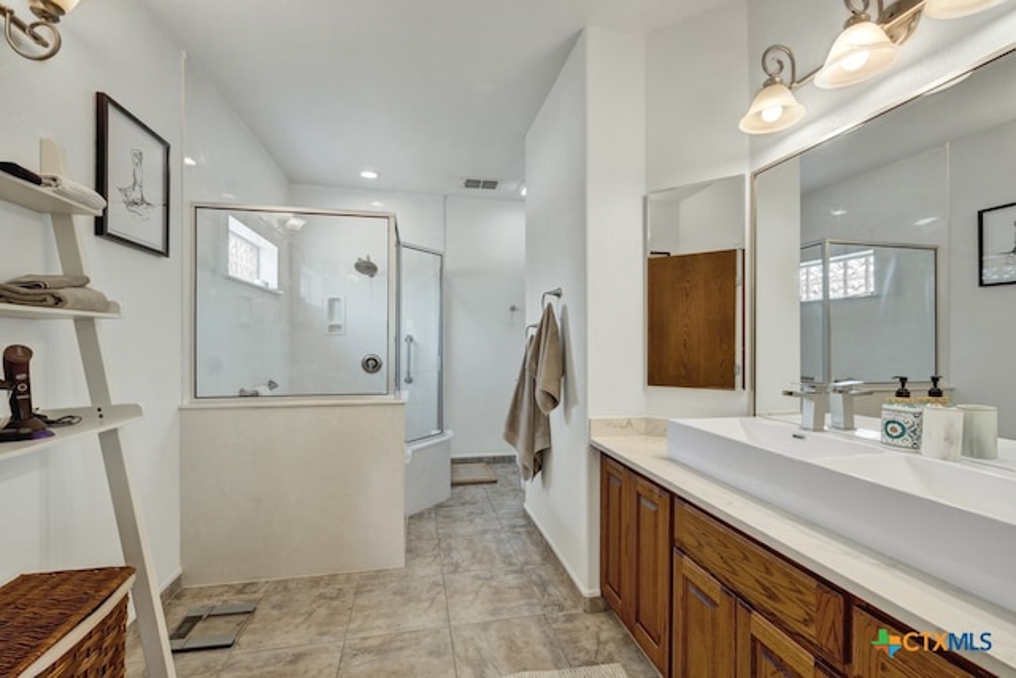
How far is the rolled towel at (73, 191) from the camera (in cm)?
124.9
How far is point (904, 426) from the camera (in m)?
1.26
